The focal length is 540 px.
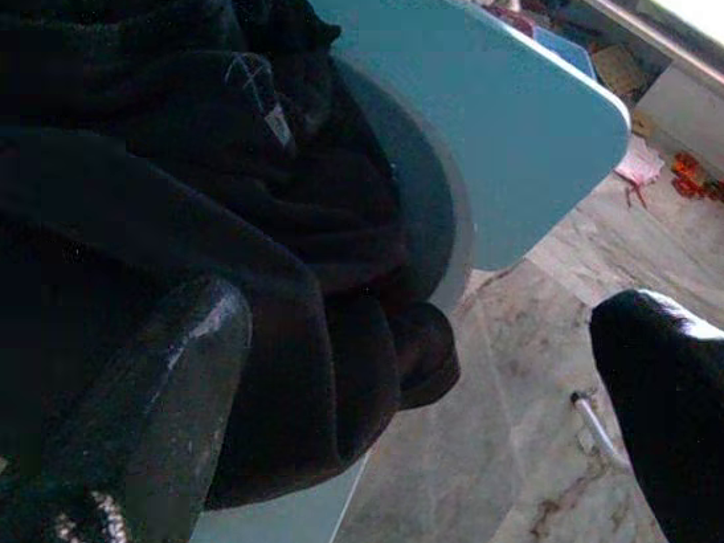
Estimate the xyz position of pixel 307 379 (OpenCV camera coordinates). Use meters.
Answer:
(-0.017, 0.035, 0.171)

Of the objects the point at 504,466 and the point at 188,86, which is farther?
the point at 504,466

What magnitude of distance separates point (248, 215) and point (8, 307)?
82mm

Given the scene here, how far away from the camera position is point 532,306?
3.784 feet

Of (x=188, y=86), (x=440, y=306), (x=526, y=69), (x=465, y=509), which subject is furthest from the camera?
(x=465, y=509)

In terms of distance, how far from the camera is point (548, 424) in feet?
3.187

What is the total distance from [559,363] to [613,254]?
1.524 feet

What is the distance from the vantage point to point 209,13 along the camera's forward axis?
23.3 centimetres

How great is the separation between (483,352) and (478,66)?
715 mm

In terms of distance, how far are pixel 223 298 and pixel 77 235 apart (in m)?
0.080

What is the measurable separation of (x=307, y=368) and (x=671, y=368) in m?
0.116

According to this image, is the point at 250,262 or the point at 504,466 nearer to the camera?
the point at 250,262

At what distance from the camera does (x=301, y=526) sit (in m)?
0.450

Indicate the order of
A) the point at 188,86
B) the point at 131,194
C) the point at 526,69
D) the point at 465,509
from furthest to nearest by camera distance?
the point at 465,509 > the point at 526,69 > the point at 188,86 > the point at 131,194

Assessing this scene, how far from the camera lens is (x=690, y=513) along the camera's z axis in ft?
0.229

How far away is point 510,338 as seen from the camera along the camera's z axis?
3.514 feet

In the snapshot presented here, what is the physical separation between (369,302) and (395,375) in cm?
3.2

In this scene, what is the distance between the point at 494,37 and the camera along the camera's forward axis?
0.395m

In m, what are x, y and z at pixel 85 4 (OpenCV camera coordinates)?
(-0.117, -0.113, 0.229)

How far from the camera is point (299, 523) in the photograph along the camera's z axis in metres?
0.451

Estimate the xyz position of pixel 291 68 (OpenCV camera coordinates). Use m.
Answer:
(-0.037, -0.108, 0.284)

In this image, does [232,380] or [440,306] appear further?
[440,306]

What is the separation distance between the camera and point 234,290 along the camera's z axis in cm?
9.9
